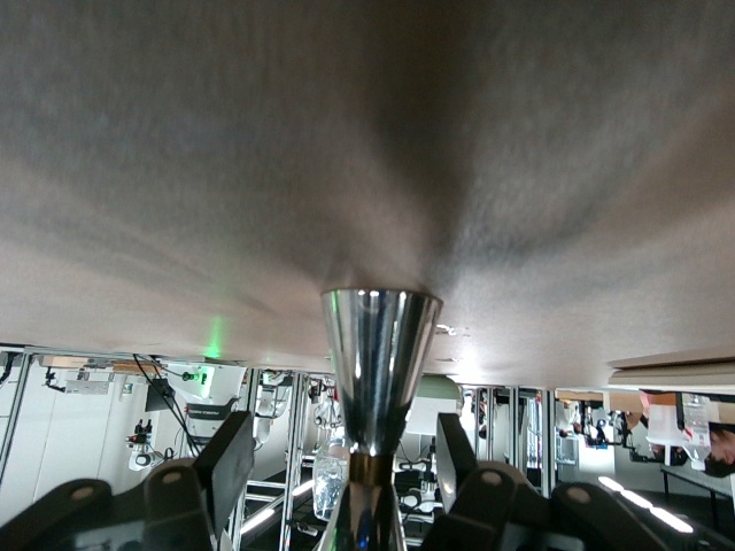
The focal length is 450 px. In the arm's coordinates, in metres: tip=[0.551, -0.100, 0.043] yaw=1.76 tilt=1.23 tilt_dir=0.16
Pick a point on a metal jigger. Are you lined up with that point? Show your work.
Metal jigger: at (379, 367)
Spot straight below the gripper: (351, 314)
Error right in the picture ≈ 0.012 m
Error up in the picture ≈ 0.040 m, after correcting for the viewing angle (in raw pixels, the point is below the landing spot)
Picture right, in the arm's axes = (cos(yaw), sin(yaw)) = (cos(1.76), sin(1.76)) = (-0.188, 0.982)
Picture up, in the arm's axes = (-sin(yaw), cos(yaw)) = (-0.982, -0.188)
Move = error right × picture right + error up × picture up = 0.012 × (-0.188, 0.982) + 0.040 × (-0.982, -0.188) = (-0.042, 0.004) m
Goal = tip + move = (0.551, -0.100) + (-0.042, 0.004) = (0.509, -0.096) m
Length of the move = √((-0.042)² + 0.004²) = 0.042 m
Lined up (within 0.02 m)? 0.042 ≥ 0.02, so no
